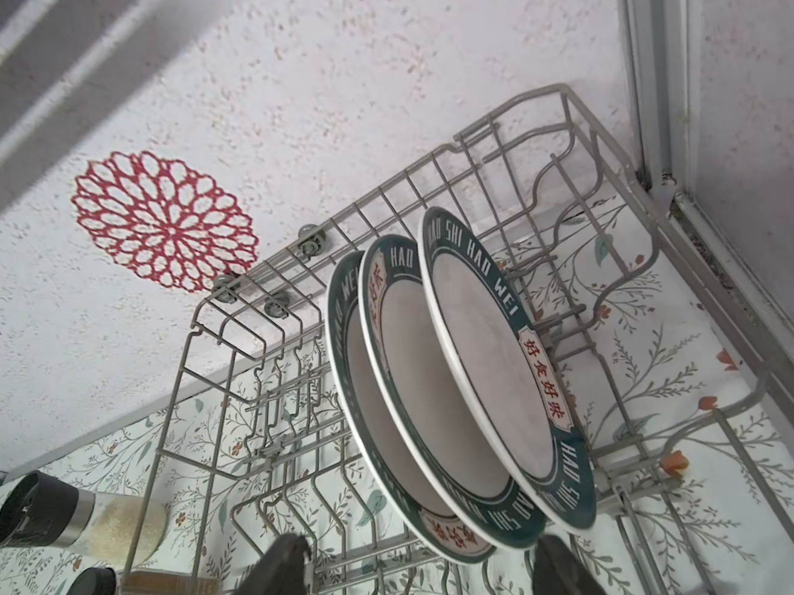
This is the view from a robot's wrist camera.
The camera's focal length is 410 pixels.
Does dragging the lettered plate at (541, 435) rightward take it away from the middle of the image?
yes
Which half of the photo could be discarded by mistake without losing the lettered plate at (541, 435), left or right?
left
